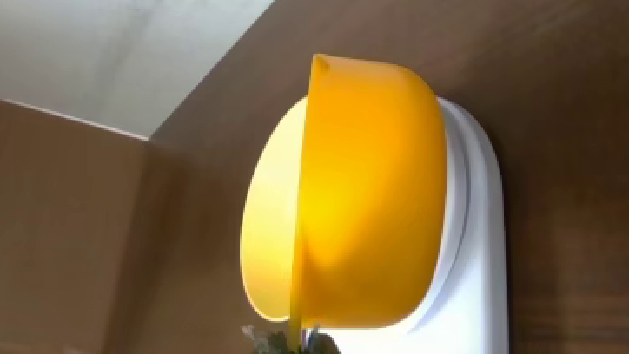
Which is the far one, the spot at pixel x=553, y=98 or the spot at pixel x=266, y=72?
The spot at pixel x=266, y=72
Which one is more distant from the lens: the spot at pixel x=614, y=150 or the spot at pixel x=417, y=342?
The spot at pixel x=417, y=342
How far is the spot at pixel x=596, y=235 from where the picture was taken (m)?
0.235 m
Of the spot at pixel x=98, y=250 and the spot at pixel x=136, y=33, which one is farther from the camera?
The spot at pixel x=98, y=250
